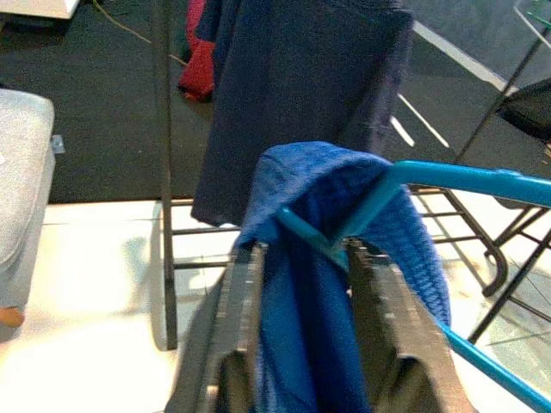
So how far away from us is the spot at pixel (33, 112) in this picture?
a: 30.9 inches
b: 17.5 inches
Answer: a
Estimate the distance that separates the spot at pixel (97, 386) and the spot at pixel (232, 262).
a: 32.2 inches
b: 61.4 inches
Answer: a
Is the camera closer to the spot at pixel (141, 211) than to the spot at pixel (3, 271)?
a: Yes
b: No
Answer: b
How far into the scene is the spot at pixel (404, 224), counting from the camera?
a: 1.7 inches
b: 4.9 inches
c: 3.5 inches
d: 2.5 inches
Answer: b
